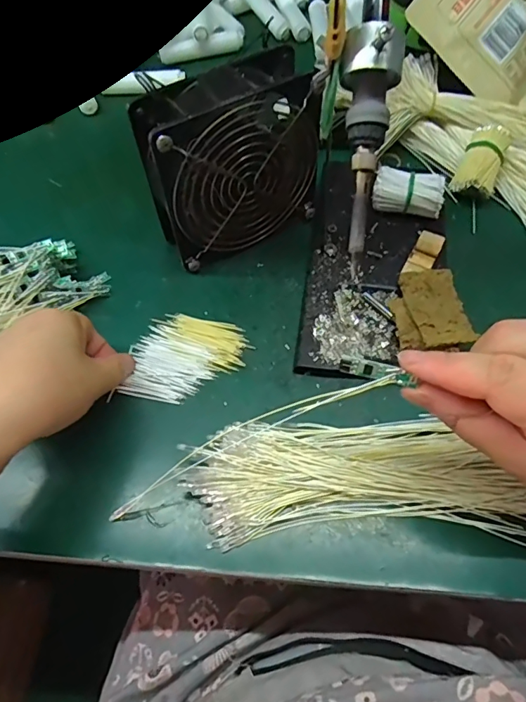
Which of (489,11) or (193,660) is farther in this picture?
(489,11)

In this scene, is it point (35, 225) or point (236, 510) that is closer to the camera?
point (236, 510)

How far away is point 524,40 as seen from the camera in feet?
1.333

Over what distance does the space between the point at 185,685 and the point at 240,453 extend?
0.689 feet

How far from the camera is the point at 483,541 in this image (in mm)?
266

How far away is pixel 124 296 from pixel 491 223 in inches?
11.88

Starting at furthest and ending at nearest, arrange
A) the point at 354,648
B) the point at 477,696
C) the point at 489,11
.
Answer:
the point at 489,11 → the point at 354,648 → the point at 477,696

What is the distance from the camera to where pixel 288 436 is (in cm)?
28.6

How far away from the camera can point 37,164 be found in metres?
0.438

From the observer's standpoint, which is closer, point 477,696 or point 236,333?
point 477,696

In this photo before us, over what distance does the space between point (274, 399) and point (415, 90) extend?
0.289m

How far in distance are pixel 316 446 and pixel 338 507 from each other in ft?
0.123

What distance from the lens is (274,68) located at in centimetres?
31.3

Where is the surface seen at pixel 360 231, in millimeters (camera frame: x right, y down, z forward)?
(53, -66, 256)

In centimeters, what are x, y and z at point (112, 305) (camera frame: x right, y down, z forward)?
(-11.5, -3.5, 35.9)

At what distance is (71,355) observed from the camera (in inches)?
10.00

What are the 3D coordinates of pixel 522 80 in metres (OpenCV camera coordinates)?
(0.233, -0.243, 0.421)

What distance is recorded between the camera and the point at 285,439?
0.940 ft

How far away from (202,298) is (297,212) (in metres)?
0.107

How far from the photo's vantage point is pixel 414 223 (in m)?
0.372

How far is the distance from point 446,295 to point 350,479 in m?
0.146

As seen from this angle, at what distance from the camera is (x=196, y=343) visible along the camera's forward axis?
1.093 feet

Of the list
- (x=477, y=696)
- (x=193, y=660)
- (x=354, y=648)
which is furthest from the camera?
(x=193, y=660)
